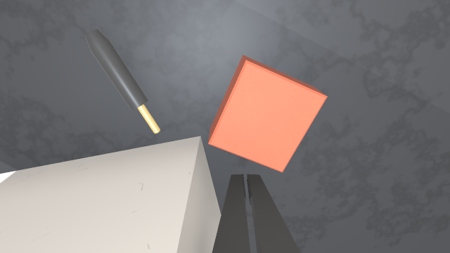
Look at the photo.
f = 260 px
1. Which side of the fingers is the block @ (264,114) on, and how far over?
Lining my fingers up with the block @ (264,114) takes a sideways move of 0.7 cm to the right.
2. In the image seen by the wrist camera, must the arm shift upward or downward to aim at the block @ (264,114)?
Going by the hand-eye camera, the hand must shift toward the block @ (264,114) up.
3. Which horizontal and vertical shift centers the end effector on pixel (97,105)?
Before approaching pixel (97,105), the arm must first move 8.4 cm to the left and 4.1 cm up.
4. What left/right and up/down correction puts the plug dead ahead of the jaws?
The horizontal and vertical correction to target the plug is 6.4 cm to the left and 6.0 cm up.
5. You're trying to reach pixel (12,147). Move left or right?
Pixel (12,147) lies to the gripper's left.
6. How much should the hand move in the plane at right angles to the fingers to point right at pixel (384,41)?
Getting the TCP in line with pixel (384,41) takes 7.0 cm to the right and 7.6 cm up.
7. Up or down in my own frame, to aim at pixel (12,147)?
For the jaws to point directly at pixel (12,147), the camera frame direction is up.
